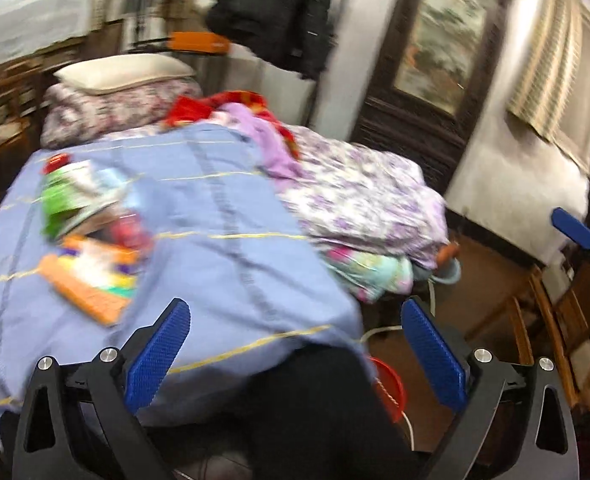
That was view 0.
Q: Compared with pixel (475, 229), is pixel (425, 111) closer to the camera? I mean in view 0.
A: Yes.
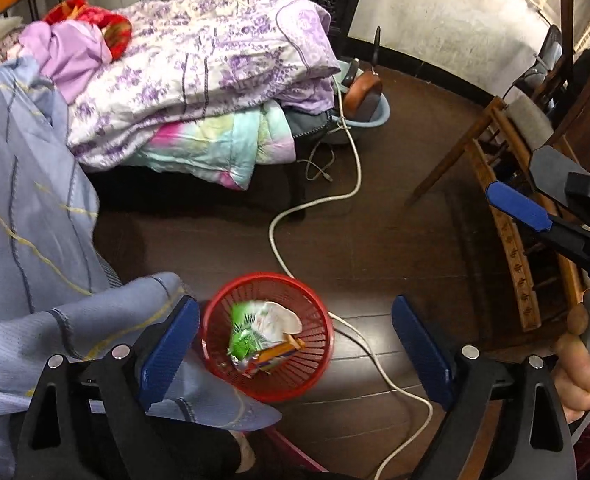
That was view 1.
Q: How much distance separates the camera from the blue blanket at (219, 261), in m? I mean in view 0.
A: 0.277m.
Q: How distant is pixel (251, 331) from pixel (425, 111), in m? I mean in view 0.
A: 1.276m.
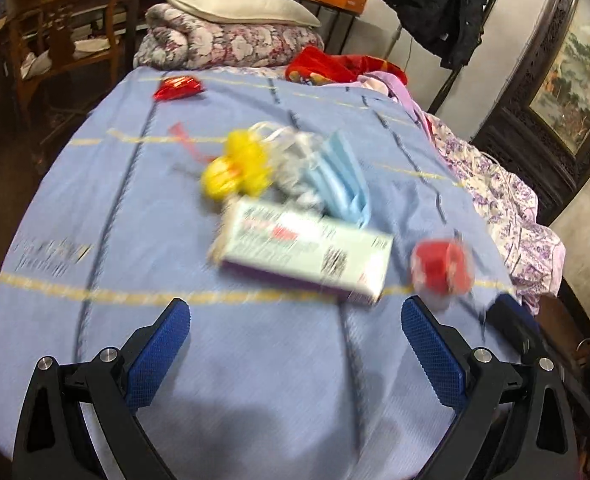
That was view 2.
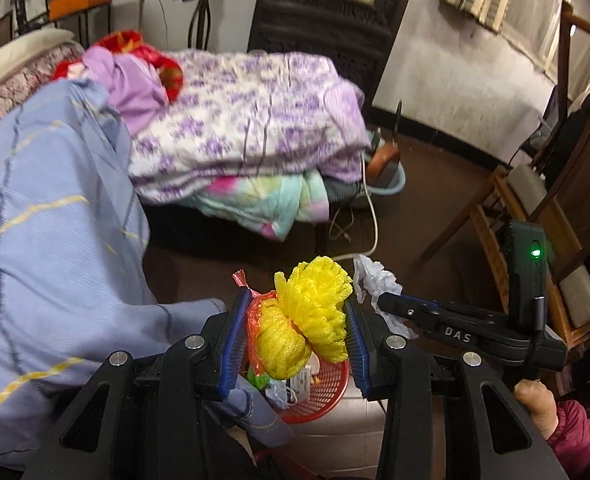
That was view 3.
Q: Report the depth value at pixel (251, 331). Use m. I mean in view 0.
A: 0.225m.
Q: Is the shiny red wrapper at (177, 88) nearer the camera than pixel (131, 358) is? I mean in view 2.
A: No.
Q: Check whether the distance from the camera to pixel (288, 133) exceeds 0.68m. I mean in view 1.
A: No.
